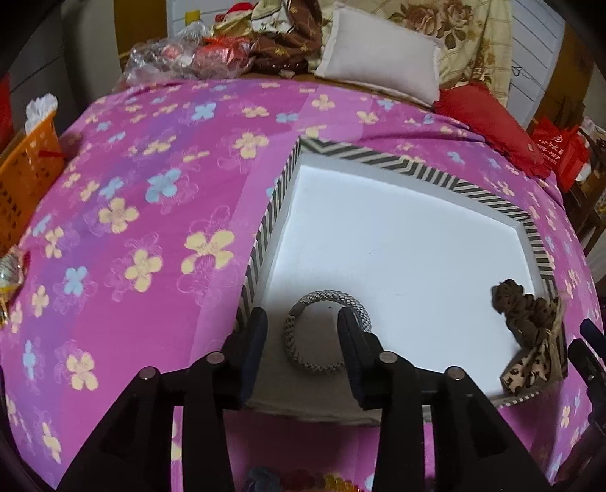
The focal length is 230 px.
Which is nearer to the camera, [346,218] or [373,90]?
[346,218]

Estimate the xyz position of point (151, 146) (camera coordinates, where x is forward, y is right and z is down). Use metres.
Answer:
(0.255, -0.217, -0.154)

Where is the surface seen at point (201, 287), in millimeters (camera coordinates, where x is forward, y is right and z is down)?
(160, -76, 25)

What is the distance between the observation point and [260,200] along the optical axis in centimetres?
20.8

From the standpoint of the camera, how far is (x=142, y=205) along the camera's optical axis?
0.632ft

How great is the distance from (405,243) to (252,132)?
9.23 inches

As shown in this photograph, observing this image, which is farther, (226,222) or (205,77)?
(205,77)

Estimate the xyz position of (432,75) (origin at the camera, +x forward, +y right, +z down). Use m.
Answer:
(0.509, 0.429, -0.593)

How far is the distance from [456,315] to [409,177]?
14.9 cm

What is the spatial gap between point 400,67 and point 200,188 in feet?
2.300

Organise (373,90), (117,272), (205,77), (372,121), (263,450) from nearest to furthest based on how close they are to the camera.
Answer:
1. (263,450)
2. (117,272)
3. (372,121)
4. (205,77)
5. (373,90)

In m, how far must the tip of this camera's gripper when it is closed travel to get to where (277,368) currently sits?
0.041

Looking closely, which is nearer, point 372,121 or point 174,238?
point 174,238

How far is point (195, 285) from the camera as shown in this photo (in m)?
0.160

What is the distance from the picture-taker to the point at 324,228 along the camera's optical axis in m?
0.196

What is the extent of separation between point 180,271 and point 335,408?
0.492 feet

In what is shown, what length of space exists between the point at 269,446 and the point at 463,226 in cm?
27.5

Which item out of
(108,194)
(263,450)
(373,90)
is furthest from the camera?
(373,90)

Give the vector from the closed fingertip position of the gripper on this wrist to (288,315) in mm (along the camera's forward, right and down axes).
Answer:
(21, -10, 7)

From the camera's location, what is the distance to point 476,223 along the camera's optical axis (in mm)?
224

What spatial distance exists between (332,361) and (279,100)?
0.402 meters

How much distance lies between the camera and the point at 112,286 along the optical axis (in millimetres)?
149

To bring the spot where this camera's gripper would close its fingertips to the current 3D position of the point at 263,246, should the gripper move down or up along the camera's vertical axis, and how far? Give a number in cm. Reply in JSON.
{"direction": "up", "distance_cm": 4.0}

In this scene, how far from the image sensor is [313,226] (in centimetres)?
19.6

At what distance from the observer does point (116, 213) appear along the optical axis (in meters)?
0.183

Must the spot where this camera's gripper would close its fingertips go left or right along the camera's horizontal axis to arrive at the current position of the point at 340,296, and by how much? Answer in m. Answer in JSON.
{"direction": "right", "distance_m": 0.027}

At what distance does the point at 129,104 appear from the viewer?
348mm
